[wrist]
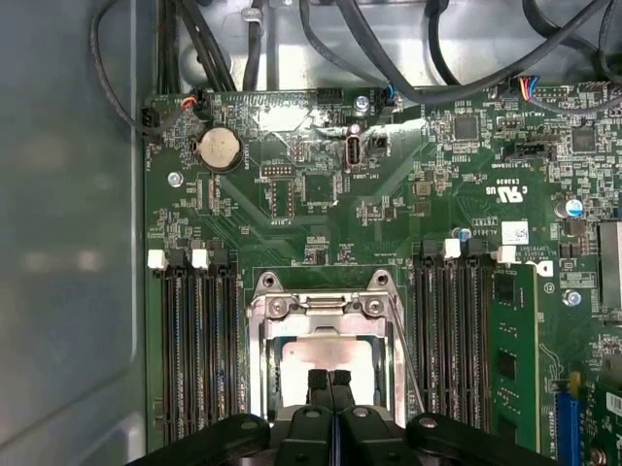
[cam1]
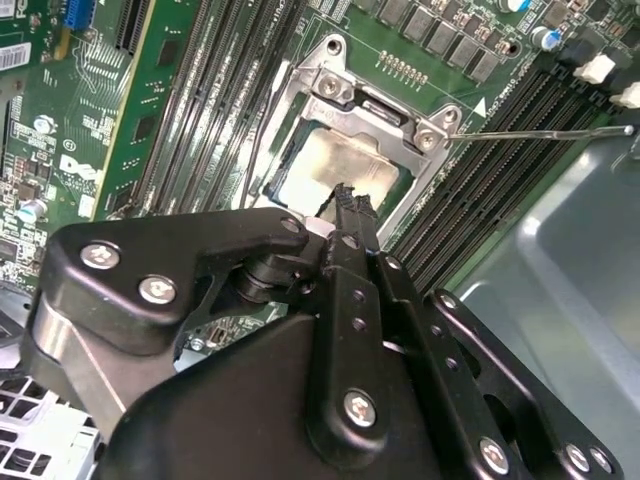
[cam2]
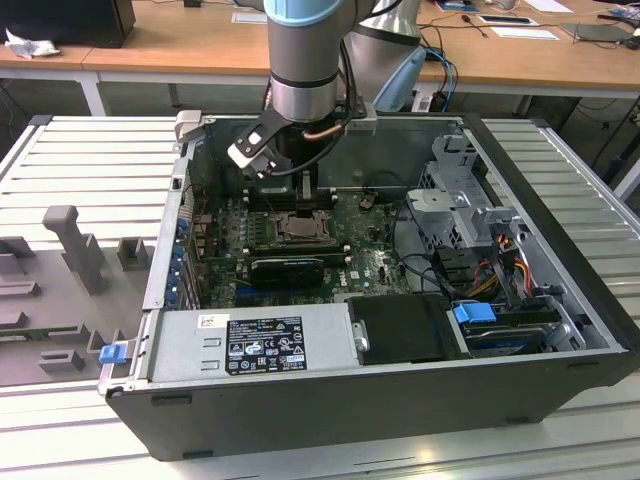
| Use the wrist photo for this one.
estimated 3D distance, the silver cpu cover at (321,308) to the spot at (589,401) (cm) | 12 |
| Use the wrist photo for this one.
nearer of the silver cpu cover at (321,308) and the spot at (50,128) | spot at (50,128) |
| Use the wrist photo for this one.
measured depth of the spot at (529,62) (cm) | 18 |
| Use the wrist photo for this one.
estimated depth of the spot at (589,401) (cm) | 17 |
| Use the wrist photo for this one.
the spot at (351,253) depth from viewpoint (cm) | 19 |
